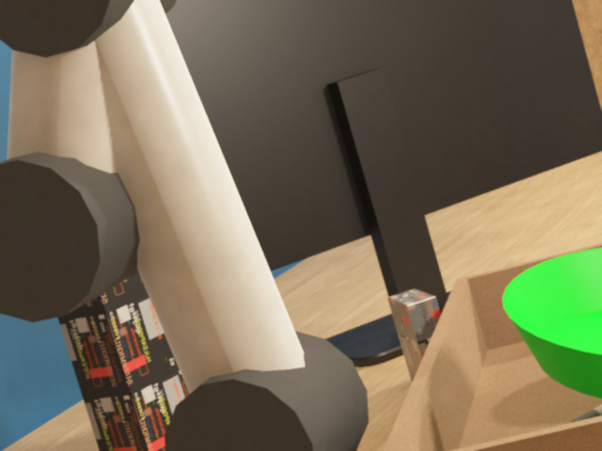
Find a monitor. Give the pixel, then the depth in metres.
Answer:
[384, 120], 1.875 metres

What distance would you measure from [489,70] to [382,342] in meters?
0.327

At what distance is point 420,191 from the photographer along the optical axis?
1.923 m

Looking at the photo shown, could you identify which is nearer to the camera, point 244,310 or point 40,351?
point 244,310

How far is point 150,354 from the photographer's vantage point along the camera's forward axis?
1.565 m

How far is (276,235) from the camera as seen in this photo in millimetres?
1852

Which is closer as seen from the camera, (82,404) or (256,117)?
(256,117)

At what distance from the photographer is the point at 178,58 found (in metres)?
1.222

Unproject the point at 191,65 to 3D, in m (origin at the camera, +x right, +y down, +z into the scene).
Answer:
(-0.110, -0.161, 1.813)

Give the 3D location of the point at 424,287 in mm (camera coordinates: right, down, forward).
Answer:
(130, 66, 1894)

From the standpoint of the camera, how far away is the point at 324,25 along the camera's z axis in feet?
6.156

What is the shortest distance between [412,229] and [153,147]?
2.373 feet

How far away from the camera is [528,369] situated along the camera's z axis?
1603 mm

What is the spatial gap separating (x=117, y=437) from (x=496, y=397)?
1.082 ft

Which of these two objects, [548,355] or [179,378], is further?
[179,378]

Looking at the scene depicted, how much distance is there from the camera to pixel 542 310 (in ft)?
4.560

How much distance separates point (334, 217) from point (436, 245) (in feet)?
1.902

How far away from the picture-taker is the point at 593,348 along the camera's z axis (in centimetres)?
135.0
